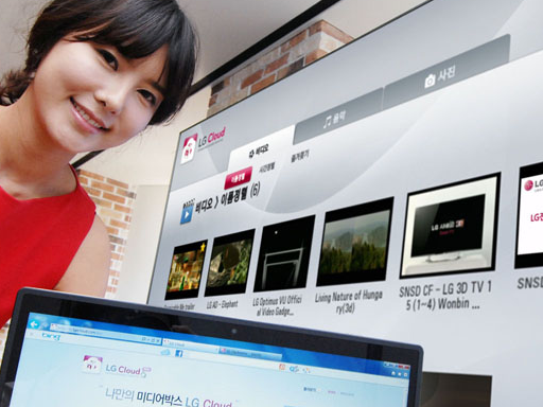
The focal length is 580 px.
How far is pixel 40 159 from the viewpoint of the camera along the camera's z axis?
1.14m

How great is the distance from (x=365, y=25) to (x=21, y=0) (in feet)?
6.46

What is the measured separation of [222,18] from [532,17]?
82.8 inches

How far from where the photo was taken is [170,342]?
625mm

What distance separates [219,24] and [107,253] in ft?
6.85

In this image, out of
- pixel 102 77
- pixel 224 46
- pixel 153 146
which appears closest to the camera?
pixel 102 77

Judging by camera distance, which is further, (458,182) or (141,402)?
(458,182)

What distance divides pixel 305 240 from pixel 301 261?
64 mm

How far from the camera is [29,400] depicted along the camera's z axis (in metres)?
0.57

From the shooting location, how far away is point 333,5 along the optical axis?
277 centimetres

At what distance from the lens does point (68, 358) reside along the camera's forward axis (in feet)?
1.93

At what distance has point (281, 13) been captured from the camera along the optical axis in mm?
2974

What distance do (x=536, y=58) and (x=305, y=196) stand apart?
2.42 feet

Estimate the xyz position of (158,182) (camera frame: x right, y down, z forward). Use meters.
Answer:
(-1.05, -0.18, 5.40)

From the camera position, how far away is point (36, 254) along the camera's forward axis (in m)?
1.16

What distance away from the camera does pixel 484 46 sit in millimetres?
1309

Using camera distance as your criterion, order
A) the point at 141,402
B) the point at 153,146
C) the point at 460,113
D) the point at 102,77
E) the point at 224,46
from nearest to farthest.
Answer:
the point at 141,402 < the point at 102,77 < the point at 460,113 < the point at 224,46 < the point at 153,146

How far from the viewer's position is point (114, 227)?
17.8 feet

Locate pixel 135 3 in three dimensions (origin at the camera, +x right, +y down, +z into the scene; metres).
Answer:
(-0.25, -0.37, 1.11)

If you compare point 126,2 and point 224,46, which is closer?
point 126,2

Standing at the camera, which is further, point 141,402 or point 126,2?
point 126,2

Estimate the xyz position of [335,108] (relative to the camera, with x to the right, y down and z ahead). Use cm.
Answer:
(19, -28, 178)

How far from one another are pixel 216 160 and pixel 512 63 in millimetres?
1340
